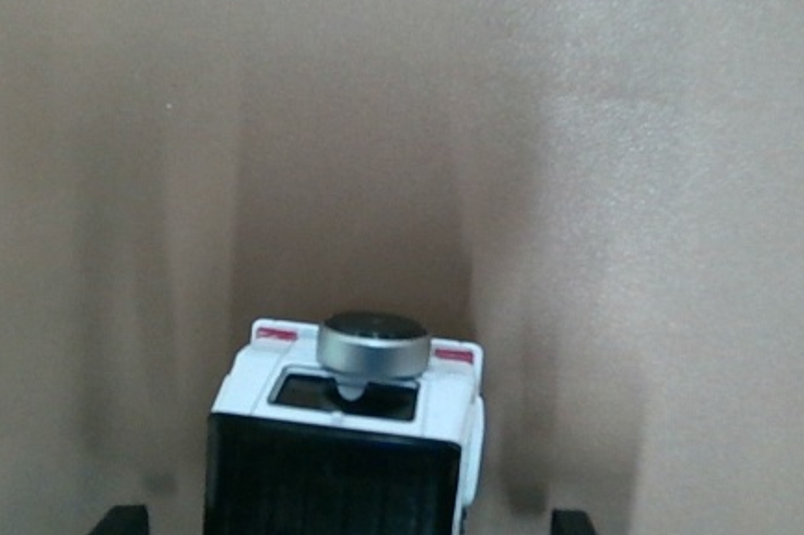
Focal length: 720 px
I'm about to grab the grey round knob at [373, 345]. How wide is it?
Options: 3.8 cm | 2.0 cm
2.0 cm
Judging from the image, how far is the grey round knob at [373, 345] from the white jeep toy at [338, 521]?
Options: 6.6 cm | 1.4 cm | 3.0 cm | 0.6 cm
3.0 cm
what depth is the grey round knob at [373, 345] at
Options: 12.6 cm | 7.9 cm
12.6 cm
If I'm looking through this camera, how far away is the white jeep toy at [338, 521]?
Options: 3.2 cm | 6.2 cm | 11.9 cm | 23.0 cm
11.9 cm
